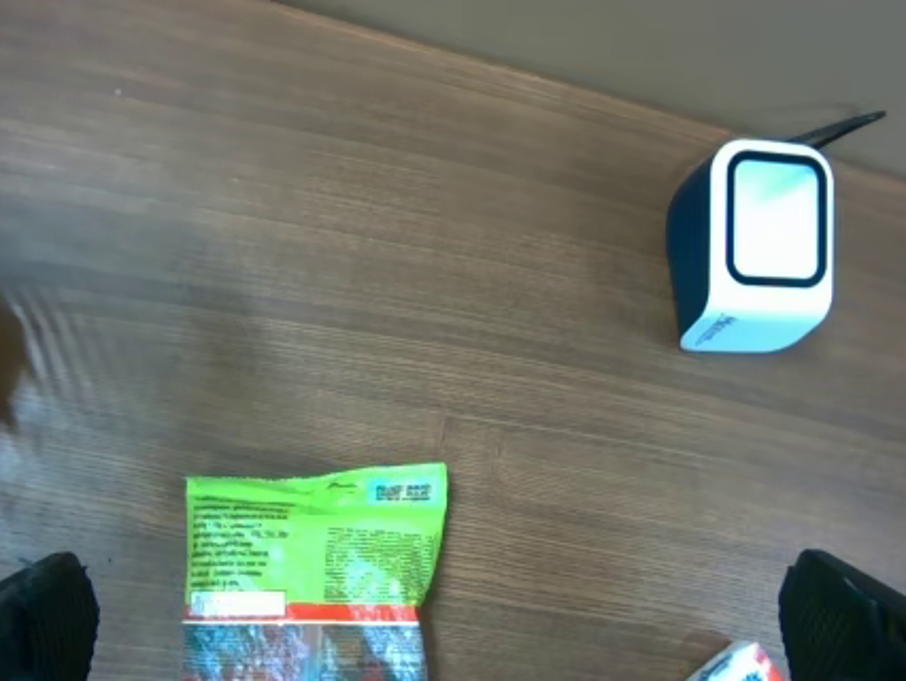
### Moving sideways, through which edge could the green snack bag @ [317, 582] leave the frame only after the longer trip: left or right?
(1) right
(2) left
1

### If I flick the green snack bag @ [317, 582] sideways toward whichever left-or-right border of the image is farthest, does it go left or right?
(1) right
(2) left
1

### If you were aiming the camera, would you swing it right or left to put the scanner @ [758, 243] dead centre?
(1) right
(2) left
1

